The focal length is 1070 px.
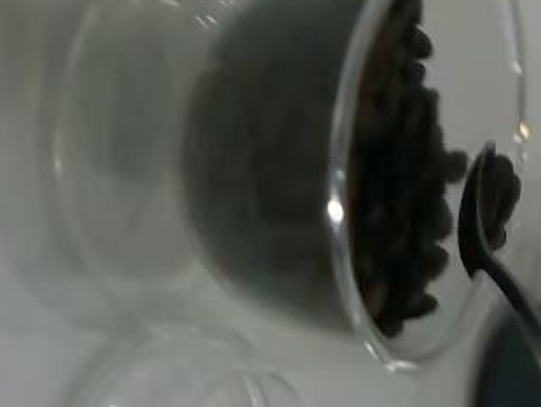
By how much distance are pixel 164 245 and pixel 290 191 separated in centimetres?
8.5

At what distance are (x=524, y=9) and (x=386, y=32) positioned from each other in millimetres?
297

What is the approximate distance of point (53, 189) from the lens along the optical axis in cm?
23.9

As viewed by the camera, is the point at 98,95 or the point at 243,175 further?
the point at 98,95

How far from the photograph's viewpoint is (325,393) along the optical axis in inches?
13.77

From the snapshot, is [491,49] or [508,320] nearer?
[491,49]

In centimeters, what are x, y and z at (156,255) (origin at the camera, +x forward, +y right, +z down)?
(26.9, -2.9, 1.3)

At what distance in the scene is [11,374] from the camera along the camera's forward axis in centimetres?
23.2

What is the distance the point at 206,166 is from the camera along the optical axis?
0.687 ft

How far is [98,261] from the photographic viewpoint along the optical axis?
252 millimetres

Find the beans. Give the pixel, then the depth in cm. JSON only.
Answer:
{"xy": [393, 179], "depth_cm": 21.1}

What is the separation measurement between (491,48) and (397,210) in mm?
55

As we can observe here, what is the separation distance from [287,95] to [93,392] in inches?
3.92

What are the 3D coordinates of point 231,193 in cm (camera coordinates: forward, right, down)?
(20.5, -0.8, -0.2)

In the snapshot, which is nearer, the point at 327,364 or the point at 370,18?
the point at 370,18

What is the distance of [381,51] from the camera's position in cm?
19.6

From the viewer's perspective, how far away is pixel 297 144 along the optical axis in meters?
0.191

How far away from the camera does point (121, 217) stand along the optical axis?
0.844 ft
